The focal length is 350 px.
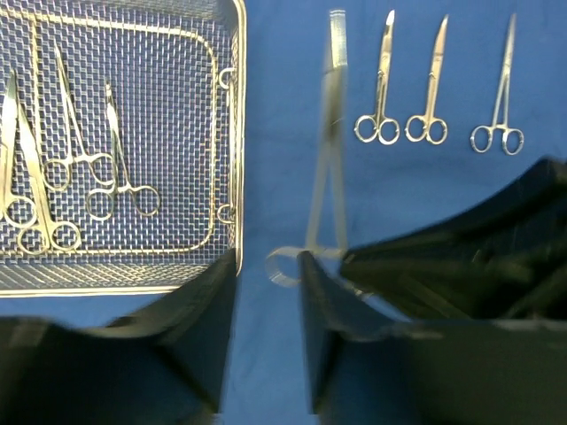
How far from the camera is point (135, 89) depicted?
31.9cm

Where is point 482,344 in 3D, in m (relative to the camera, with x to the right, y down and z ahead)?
(0.018, 0.012, 0.031)

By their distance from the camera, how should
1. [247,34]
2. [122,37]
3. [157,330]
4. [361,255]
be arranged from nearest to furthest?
[157,330], [361,255], [122,37], [247,34]

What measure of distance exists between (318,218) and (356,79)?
0.152 m

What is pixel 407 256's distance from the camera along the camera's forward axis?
0.605ft

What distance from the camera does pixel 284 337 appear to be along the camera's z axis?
387 mm

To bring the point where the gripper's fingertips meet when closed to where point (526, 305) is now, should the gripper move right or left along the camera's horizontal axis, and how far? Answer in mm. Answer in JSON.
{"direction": "right", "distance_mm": 112}

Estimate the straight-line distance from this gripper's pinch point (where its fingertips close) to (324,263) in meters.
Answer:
0.242

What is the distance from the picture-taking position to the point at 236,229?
292mm

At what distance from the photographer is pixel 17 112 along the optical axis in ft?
0.985

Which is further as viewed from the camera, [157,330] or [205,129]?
[205,129]

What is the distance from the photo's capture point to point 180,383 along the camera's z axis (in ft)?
0.210

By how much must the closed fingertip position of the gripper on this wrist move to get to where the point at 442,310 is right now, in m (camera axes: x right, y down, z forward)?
(0.090, 0.032, 0.033)

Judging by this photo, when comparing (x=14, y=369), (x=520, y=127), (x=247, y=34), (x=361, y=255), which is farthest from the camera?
(x=520, y=127)

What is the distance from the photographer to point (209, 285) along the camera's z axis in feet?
0.327

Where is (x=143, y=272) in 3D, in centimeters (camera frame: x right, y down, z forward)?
(-12.7, 5.1, 32.1)

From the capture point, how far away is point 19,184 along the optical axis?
0.310 metres

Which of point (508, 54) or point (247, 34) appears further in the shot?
point (508, 54)

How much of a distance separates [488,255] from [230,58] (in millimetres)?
282

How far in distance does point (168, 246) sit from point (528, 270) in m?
0.294

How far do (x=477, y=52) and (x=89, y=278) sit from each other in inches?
18.23

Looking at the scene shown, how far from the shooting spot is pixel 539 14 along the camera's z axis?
15.67 inches

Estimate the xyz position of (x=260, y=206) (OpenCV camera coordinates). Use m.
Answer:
(-0.021, -0.010, 0.361)

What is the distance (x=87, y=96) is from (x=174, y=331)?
0.319 metres

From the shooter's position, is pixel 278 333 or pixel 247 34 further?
pixel 278 333

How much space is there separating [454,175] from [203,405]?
1.320ft

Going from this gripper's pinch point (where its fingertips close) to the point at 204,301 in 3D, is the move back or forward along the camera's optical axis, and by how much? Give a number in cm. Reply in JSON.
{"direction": "back", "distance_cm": 6.1}
